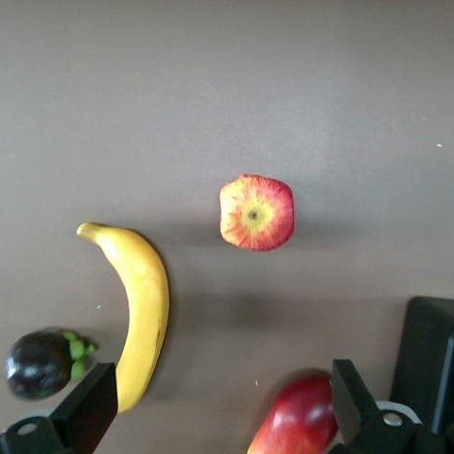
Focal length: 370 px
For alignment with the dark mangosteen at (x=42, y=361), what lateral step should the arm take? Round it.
left 18 cm
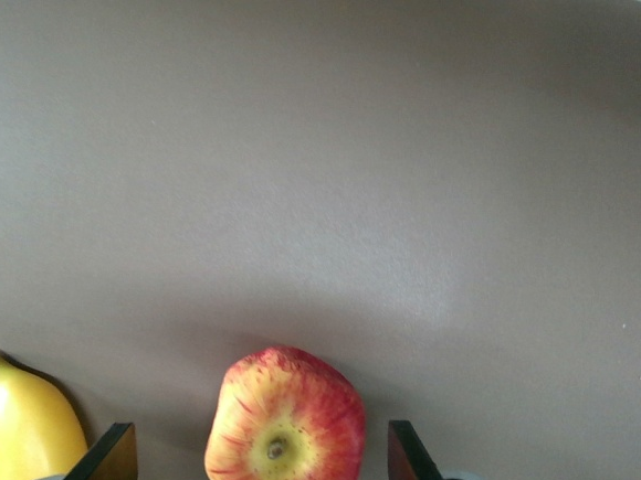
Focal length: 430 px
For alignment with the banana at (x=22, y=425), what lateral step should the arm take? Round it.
left 12 cm
